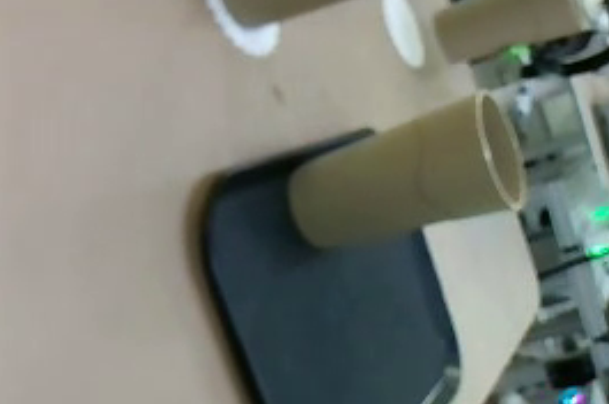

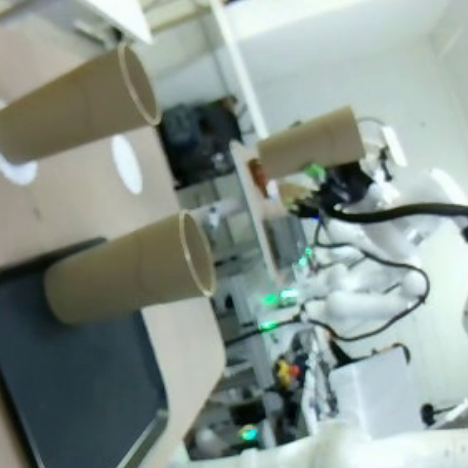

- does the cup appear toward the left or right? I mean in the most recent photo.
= left
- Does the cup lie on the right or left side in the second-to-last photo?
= right
